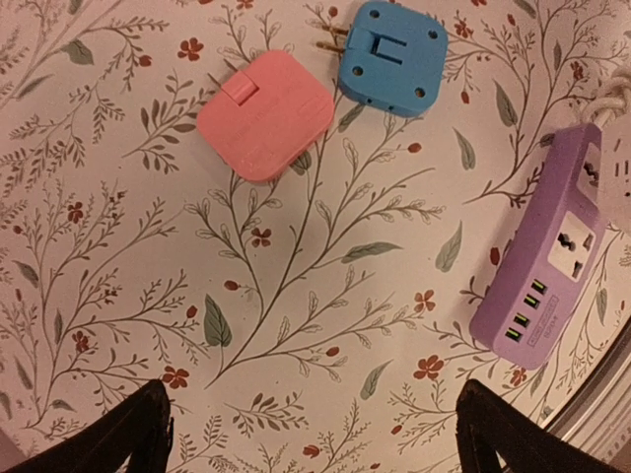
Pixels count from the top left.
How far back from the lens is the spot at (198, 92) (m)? 0.180m from the camera.
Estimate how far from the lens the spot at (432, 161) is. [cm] About 18.5cm.
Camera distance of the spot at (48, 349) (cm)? 19.0cm or so.
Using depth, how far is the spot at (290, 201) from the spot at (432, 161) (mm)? Approximately 86mm.
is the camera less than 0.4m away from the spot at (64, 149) yes
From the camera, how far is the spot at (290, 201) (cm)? It's roughly 18.6cm from the lens.
